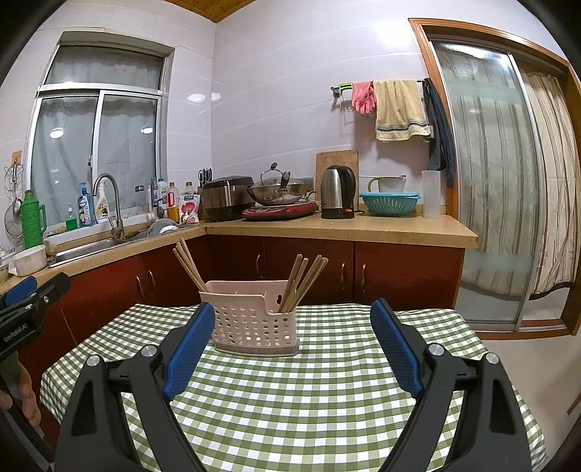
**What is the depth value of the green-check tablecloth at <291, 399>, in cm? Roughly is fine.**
~30 centimetres.

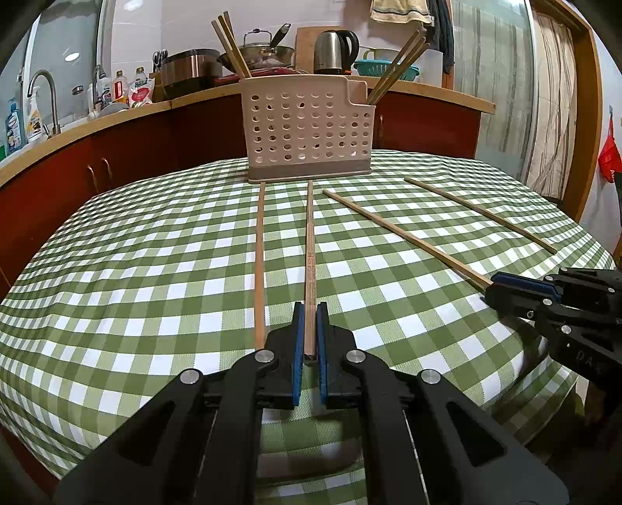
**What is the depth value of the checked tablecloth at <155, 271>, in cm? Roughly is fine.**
~17 centimetres.

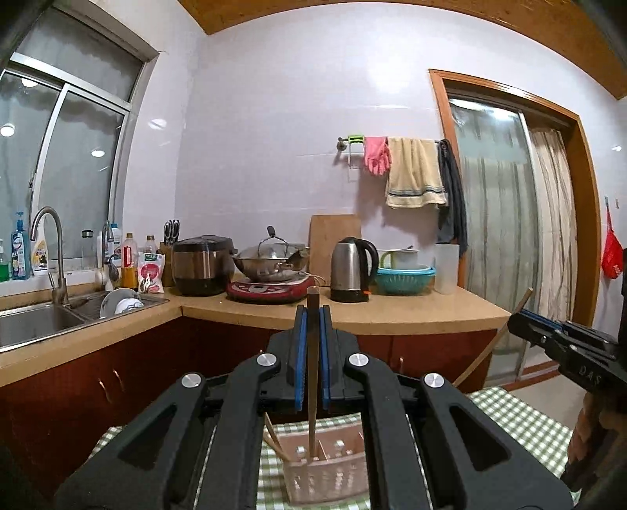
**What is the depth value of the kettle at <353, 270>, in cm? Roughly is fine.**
~86 centimetres.

